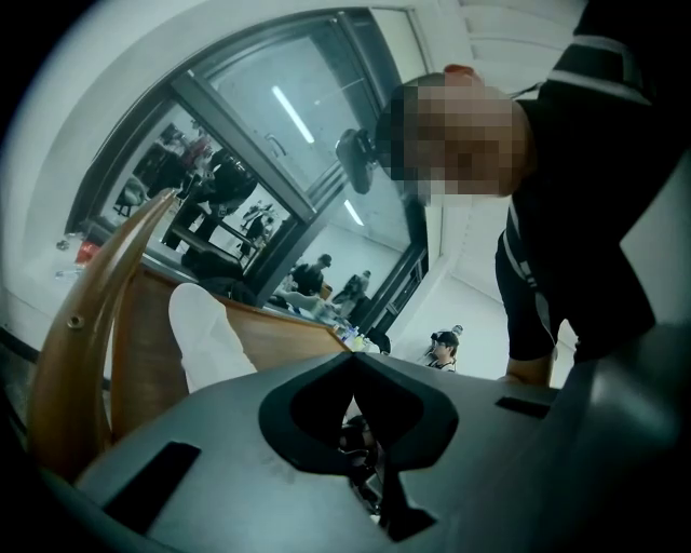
Can you tell how far the point at (367,337) is from the camera?
Answer:
Seen from the camera, the point at (367,337) lies at a depth of 2.34 meters.
How far from the camera would you say the point at (390,348) is?
Answer:
The point at (390,348) lies at roughly 2.36 meters from the camera.
Report the depth value at the point at (487,315).
Answer:
The point at (487,315) appears at a camera distance of 2.95 meters.
Quick one: depth of the point at (269,178)?
Answer:
The point at (269,178) has a depth from the camera of 0.59 meters.
The point at (367,337) from the point at (349,317), distance?
Answer:
distance from the point at (367,337) to the point at (349,317) is roughly 0.44 meters
